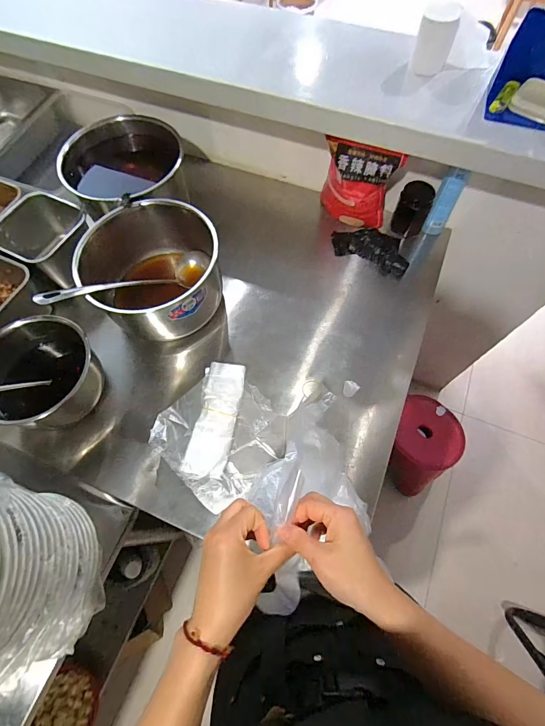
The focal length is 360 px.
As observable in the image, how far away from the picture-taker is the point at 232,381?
662 mm

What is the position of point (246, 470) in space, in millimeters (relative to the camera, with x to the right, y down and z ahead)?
(-46, 187, 619)

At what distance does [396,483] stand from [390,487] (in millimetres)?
28

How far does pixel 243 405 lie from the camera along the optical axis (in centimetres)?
65.5

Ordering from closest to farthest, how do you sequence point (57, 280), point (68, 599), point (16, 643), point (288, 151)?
point (16, 643) < point (68, 599) < point (57, 280) < point (288, 151)

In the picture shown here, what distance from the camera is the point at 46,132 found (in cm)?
97.6

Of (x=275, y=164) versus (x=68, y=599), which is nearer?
(x=68, y=599)

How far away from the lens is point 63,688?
3.157 feet

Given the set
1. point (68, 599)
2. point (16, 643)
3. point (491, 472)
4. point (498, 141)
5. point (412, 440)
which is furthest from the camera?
point (491, 472)

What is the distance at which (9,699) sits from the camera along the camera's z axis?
494mm

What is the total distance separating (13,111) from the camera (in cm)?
108.7

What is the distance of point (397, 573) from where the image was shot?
133.5 cm

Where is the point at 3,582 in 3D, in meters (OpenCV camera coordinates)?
(-0.254, 0.208, 0.337)

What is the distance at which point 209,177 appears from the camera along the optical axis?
872mm

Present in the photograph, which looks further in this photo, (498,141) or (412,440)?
(412,440)

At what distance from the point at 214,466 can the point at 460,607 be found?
50.60 inches

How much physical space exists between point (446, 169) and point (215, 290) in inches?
20.81

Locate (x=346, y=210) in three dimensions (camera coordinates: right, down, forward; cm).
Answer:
(16.8, -34.9, 81.4)

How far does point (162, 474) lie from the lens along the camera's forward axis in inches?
24.44

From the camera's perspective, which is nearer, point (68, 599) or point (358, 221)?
point (68, 599)

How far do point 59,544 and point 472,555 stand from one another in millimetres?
1504

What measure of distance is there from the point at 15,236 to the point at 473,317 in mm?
1350

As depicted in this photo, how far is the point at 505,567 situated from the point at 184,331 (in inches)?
59.96
